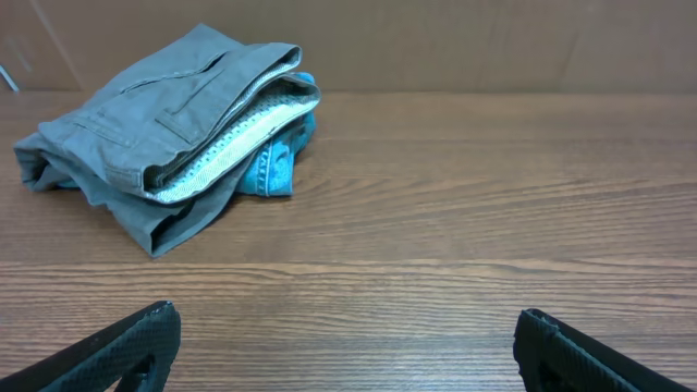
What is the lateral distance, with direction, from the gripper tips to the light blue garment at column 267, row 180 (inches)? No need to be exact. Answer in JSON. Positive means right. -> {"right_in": -3}
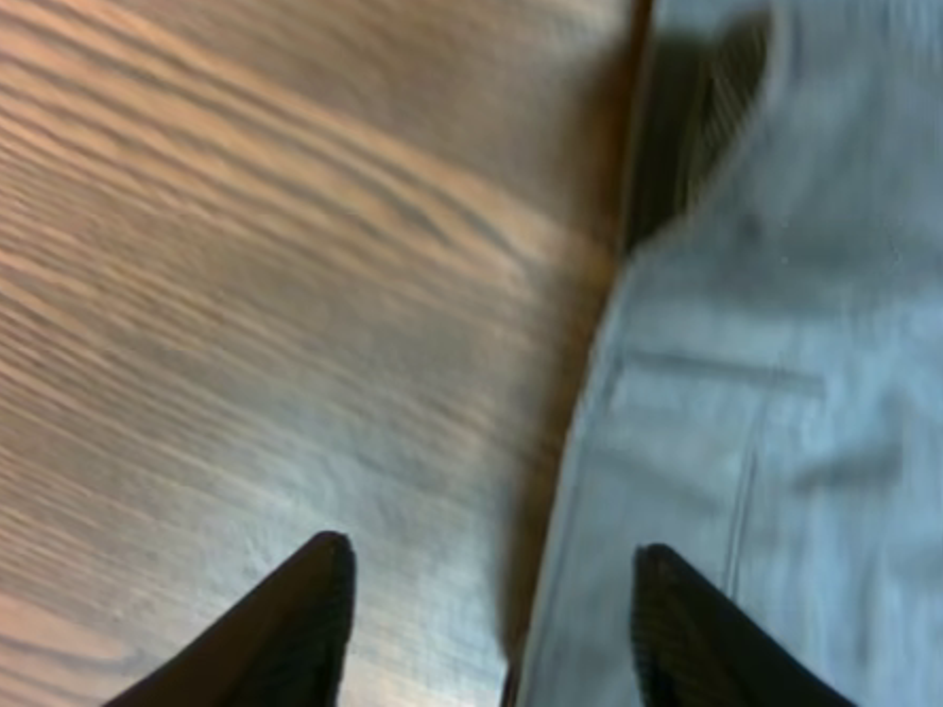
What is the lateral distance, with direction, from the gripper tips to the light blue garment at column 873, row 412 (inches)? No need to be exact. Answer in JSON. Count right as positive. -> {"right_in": 4}
